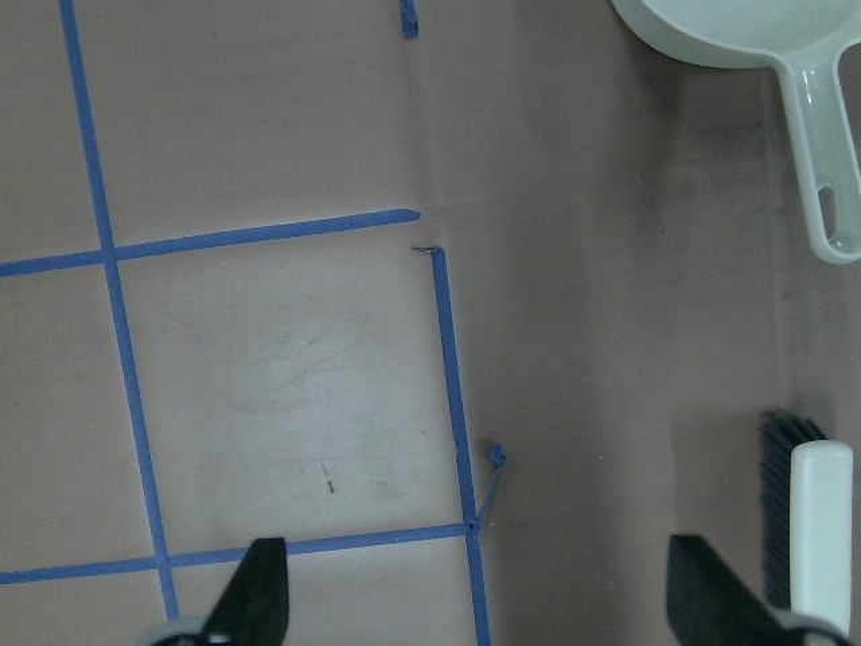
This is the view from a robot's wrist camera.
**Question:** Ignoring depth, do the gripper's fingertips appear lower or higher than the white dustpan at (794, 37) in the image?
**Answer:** Lower

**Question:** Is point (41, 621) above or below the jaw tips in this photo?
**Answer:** Below

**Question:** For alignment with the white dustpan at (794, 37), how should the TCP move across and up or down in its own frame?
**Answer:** Right by 9.3 inches, up by 8.9 inches

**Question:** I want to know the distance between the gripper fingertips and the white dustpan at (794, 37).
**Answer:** About 17.4 inches

